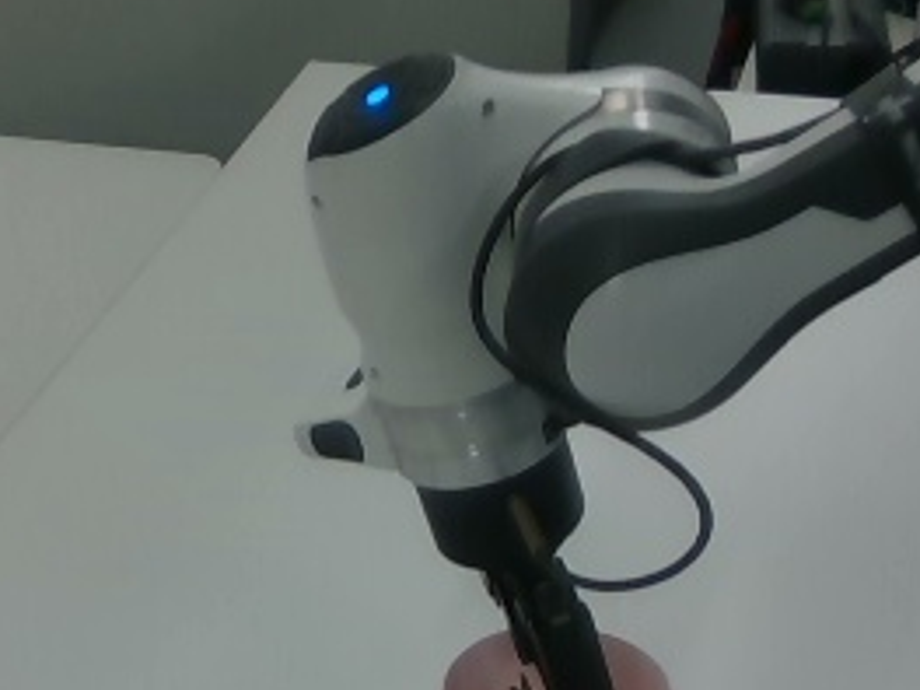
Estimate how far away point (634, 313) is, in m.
0.802
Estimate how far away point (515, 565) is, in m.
0.996
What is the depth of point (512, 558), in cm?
99.3
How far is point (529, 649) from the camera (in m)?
1.027
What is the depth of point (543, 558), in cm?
99.5
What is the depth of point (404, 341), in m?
0.922
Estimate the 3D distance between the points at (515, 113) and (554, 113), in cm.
1.6
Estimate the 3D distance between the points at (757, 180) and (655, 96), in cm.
9.9
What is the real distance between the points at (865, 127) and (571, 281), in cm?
11.8
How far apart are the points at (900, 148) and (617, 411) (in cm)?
14.0
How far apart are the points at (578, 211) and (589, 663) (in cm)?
24.8
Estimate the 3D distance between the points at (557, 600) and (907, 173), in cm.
27.9
